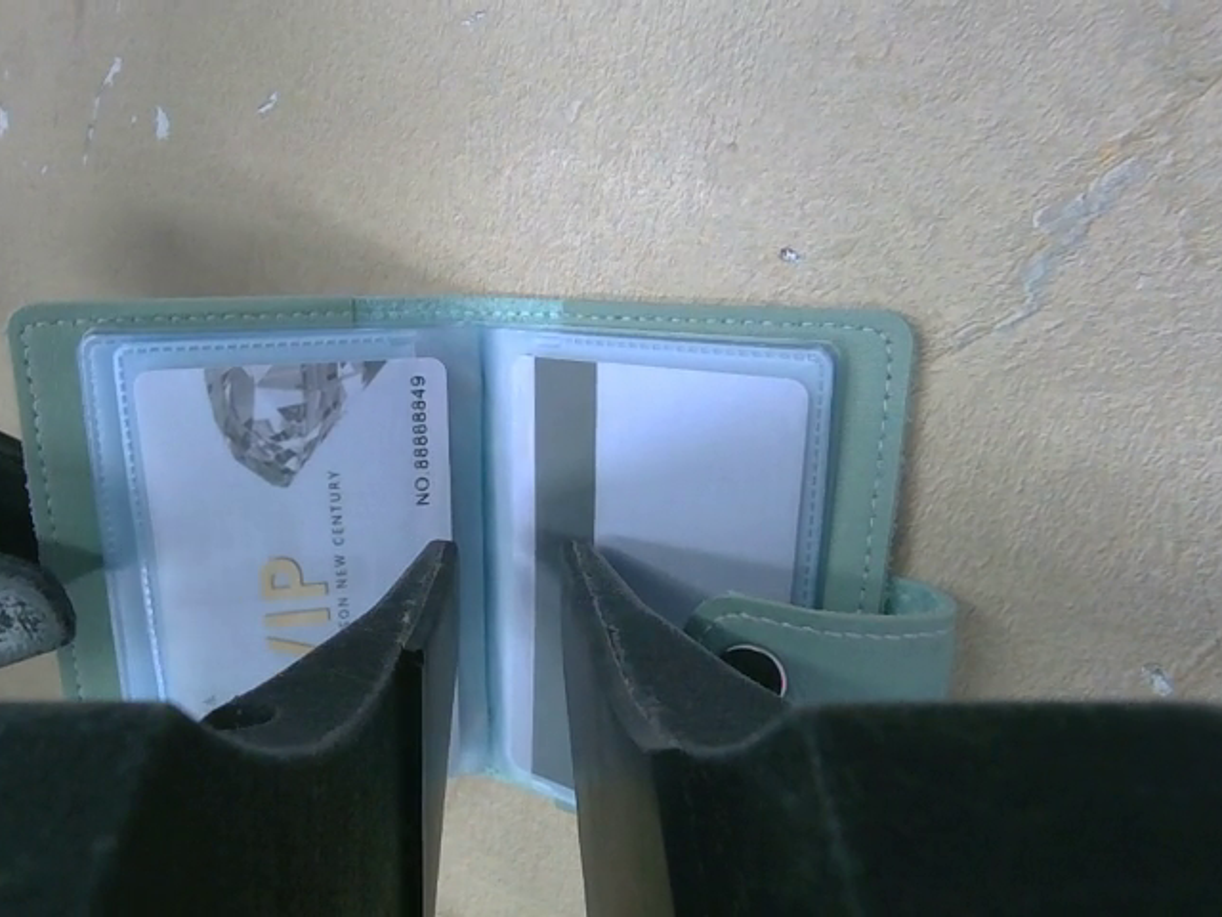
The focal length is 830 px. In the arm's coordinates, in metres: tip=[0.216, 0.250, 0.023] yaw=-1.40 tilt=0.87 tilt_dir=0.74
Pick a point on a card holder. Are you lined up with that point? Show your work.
Card holder: pixel (858, 440)
Where the gripper would land if it went straight down: (532, 546)
Offset right in the image ≈ 0.055 m
Offset up in the image ≈ 0.024 m
Image right, in the arm's axes = (cos(yaw), sin(yaw)) = (cos(-1.40), sin(-1.40)) = (0.170, -0.985)
Image up, in the arm's axes = (-sin(yaw), cos(yaw)) = (0.985, 0.170)
Move = offset right × image right + offset up × image up = 0.055 × (0.170, -0.985) + 0.024 × (0.985, 0.170) = (0.033, -0.050) m
Goal = tip + move = (0.216, 0.250) + (0.033, -0.050) = (0.249, 0.200) m
Length of the move = √(0.033² + (-0.050)²) = 0.060 m
Lined up (within 0.02 m)? 0.060 ≥ 0.02, so no
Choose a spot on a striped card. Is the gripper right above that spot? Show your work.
Striped card: pixel (686, 459)
Where the gripper would land if it went straight down: (532, 546)
Offset right in the image ≈ 0.029 m
Offset up in the image ≈ 0.019 m
Image right, in the arm's axes = (cos(yaw), sin(yaw)) = (cos(-1.40), sin(-1.40)) = (0.170, -0.985)
Image up, in the arm's axes = (-sin(yaw), cos(yaw)) = (0.985, 0.170)
Move = offset right × image right + offset up × image up = 0.029 × (0.170, -0.985) + 0.019 × (0.985, 0.170) = (0.024, -0.025) m
Goal = tip + move = (0.216, 0.250) + (0.024, -0.025) = (0.240, 0.225) m
Length of the move = √(0.024² + (-0.025)²) = 0.035 m
Lined up (within 0.02 m)? 0.035 ≥ 0.02, so no
